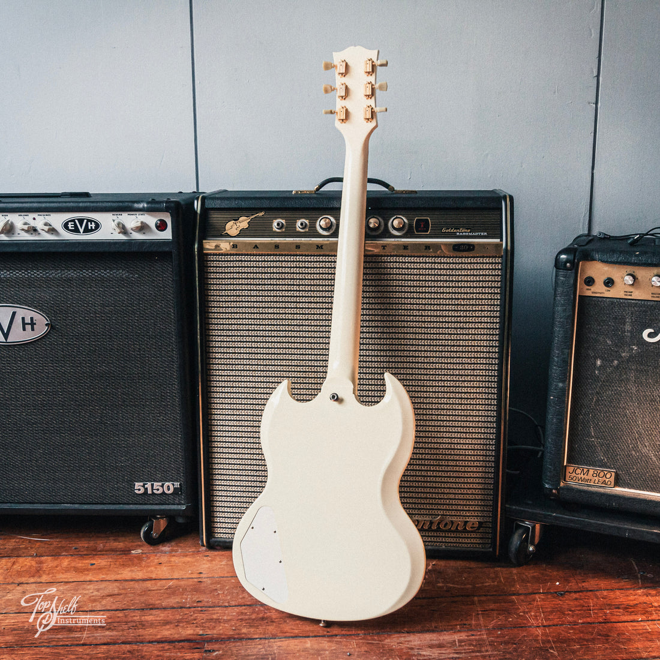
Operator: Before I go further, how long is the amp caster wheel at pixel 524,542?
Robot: around 0.3ft
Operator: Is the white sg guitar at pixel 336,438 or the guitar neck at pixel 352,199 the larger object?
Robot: the white sg guitar
